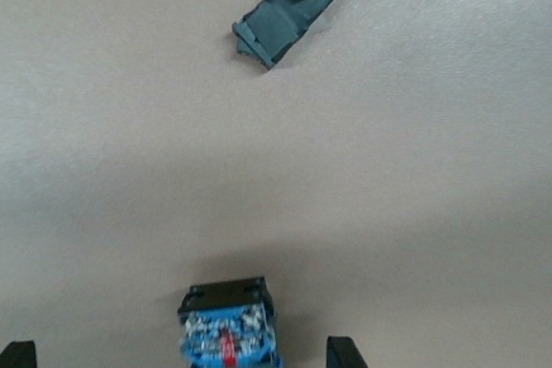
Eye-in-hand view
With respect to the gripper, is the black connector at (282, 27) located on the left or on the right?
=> right
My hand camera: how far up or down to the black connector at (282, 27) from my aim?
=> 110 millimeters up
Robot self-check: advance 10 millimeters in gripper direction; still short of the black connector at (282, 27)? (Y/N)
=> Y
